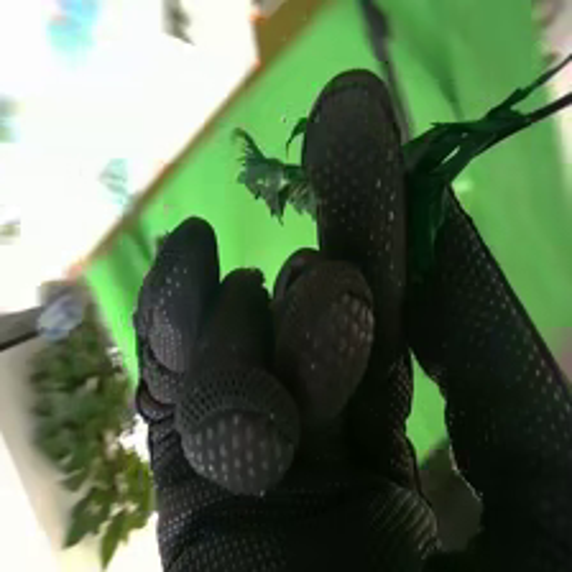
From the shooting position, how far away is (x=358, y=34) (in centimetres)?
123.0

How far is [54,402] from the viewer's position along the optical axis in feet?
8.20

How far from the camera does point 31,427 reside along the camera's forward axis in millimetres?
2438

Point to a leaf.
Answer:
(271, 174)

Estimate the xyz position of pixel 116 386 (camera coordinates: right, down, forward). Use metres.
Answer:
(-1.636, 0.548, 2.714)

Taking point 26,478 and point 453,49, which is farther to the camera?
point 26,478

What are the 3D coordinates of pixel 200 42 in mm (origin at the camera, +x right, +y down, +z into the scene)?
(-91, -140, 295)

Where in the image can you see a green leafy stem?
(473, 139)

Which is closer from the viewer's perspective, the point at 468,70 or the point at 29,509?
the point at 468,70

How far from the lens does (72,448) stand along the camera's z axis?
2.50m

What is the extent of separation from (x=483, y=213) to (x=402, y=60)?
53.0 cm

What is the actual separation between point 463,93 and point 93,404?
3060 millimetres

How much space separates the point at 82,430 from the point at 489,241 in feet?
10.22

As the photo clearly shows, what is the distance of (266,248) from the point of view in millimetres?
1318

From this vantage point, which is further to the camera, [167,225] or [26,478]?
[26,478]

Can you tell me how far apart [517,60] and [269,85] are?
1027mm

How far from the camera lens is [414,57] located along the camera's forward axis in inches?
47.63

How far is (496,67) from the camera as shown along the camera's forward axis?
1179 mm

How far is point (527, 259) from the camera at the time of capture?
1.30 m
